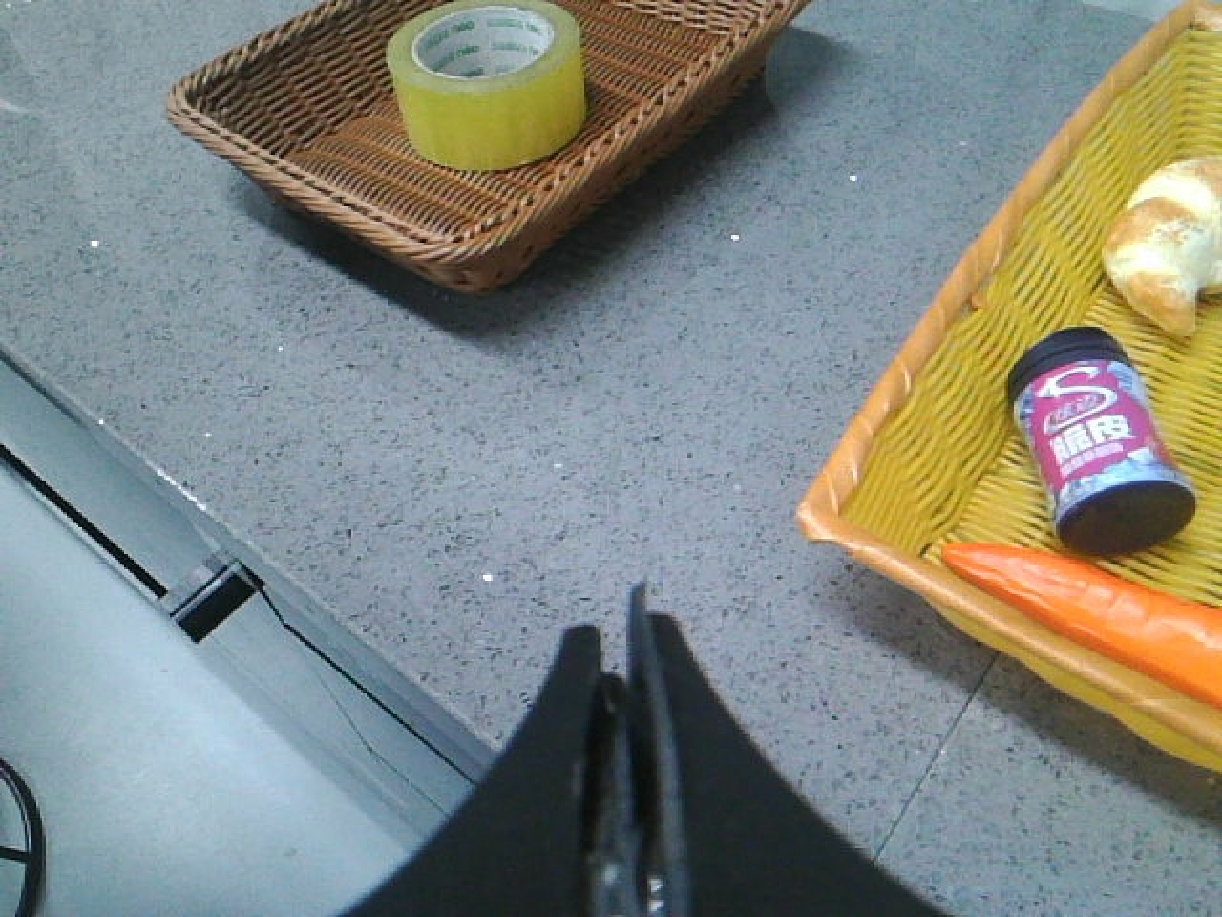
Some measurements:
Depth-wise, the bread roll at 1165,243 or the small jar at 1121,497: which comes first?
The small jar.

how far the tape at 489,81 from the bread roll at 1165,243
Around 33.9 cm.

For this photo, is the yellow wicker basket at 930,469 or the carrot at 1165,635 closer to the camera?
The carrot.

